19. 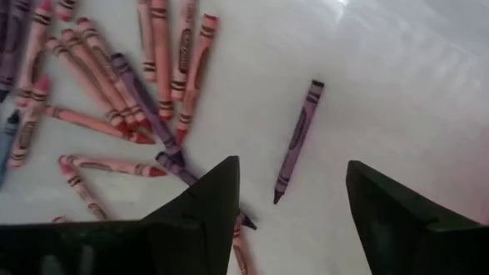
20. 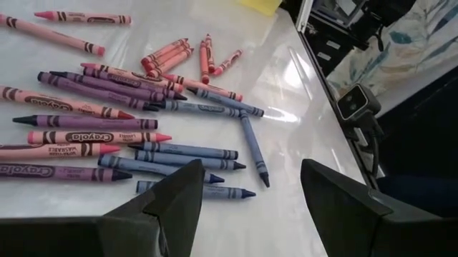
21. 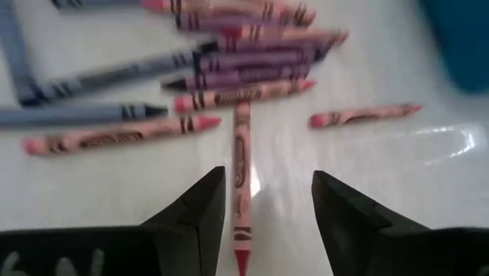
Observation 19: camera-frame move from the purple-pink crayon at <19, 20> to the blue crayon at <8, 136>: 1.3 in left, 3.4 in down and 1.0 in forward
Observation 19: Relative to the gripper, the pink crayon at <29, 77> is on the left.
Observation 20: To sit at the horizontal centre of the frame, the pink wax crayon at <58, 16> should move right.
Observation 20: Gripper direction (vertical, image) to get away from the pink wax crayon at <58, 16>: down.
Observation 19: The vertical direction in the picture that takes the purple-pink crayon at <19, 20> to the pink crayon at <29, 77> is down.
